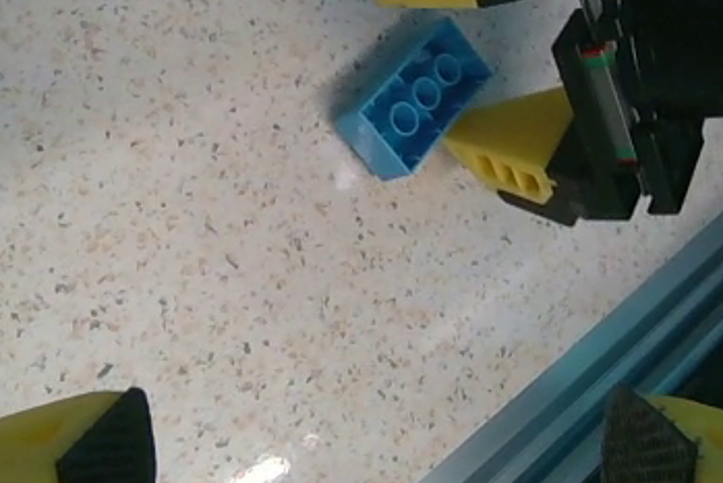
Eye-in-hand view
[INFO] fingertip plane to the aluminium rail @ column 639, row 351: 23.2 cm.
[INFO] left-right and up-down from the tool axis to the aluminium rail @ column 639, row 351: Right by 12.4 cm / down by 19.2 cm.
